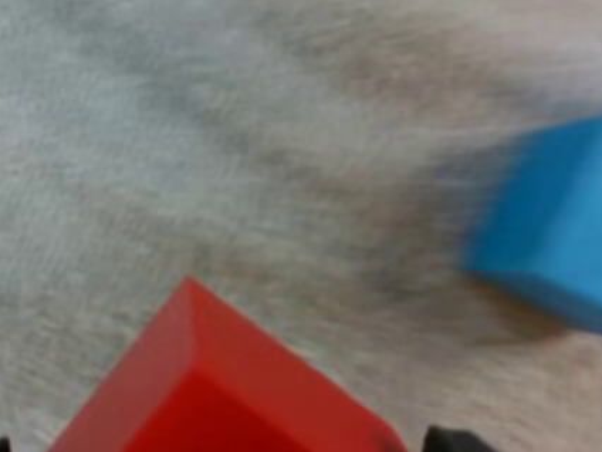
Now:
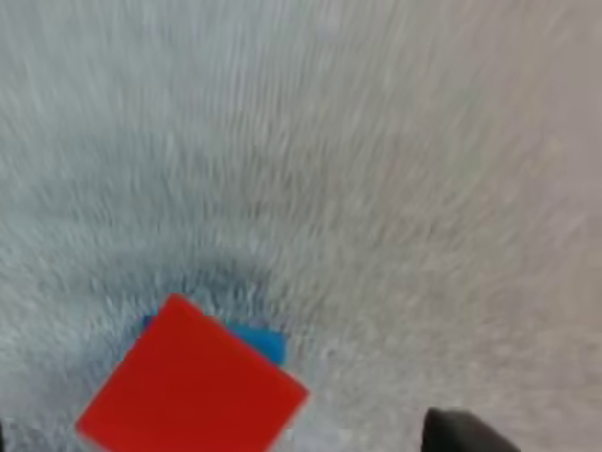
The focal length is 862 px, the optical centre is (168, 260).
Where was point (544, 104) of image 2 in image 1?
out of view
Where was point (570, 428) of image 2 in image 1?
out of view
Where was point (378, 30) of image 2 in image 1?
out of view
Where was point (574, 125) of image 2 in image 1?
out of view
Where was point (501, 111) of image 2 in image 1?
out of view
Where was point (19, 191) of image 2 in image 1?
out of view
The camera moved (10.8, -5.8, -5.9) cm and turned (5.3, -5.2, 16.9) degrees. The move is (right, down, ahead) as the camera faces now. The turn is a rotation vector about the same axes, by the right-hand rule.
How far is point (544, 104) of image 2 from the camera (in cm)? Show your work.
Same point in image 1: out of view, so can't triangulate
Estimated depth: about 27.3 cm
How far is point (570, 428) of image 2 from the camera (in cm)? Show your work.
Same point in image 1: out of view, so can't triangulate
Estimated depth: about 27.8 cm
